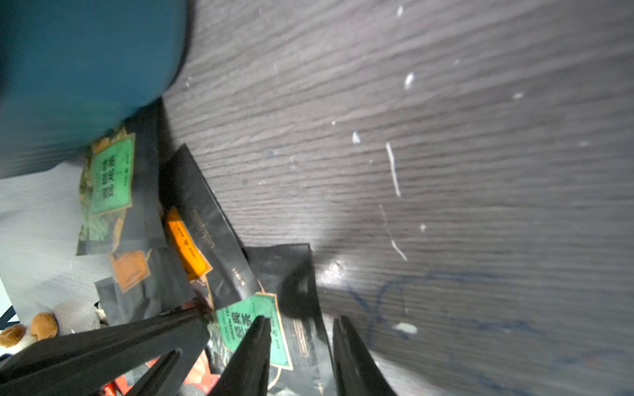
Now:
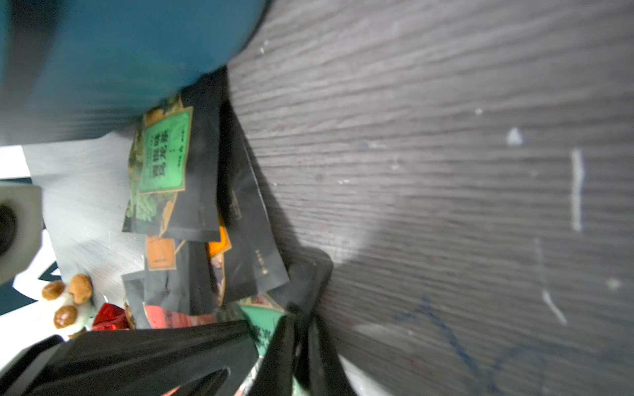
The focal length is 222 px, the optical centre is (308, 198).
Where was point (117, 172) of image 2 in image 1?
[73, 200]
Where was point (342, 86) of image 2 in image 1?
[249, 110]
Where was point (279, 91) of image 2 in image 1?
[205, 116]
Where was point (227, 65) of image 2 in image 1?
[162, 97]
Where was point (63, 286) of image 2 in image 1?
[24, 329]
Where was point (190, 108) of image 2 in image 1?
[133, 134]
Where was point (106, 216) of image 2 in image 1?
[66, 247]
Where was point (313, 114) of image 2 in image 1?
[232, 132]
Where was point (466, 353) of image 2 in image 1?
[360, 297]
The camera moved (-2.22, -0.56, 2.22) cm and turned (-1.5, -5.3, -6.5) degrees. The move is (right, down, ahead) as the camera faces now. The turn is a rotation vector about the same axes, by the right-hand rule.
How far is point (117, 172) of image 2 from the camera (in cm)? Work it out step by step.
In image 1: (73, 200)
Lens distortion: small
With the camera's turn undone = (73, 200) rotated by (1.5, 5.3, 6.5) degrees = (114, 171)
Shift in x = 114 - 117 = -3 px, too small to triangulate
Depth by eye: about 19.3 cm
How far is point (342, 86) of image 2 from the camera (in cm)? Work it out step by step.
In image 1: (249, 110)
Lens distortion: small, but non-square pixels can throw off triangulation
Depth by eye: about 6.9 cm
